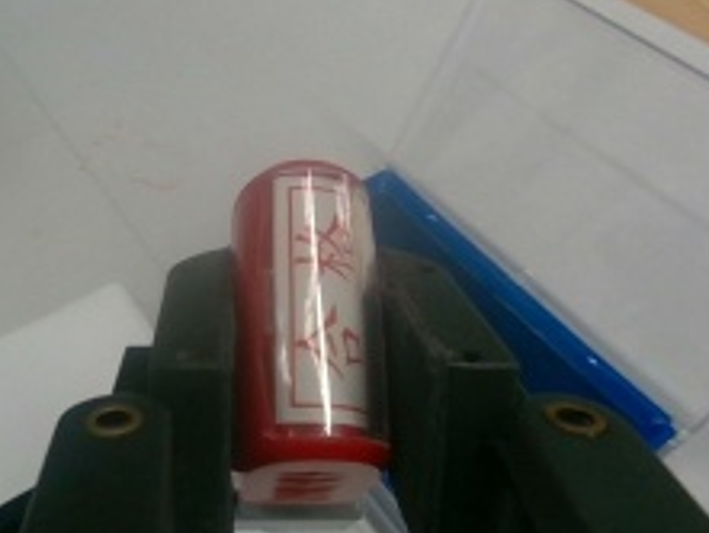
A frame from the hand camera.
The distance from the spot at pixel column 335, row 81 to the red cylindrical stamp at column 306, row 319 is 0.264 meters.
Along the camera's viewing axis, the red cylindrical stamp at column 306, row 319 is 0.089 meters out.
The distance from the camera to the spot at pixel column 335, row 81 minus the distance to the spot at pixel column 453, row 49 comes out to 0.079 meters.
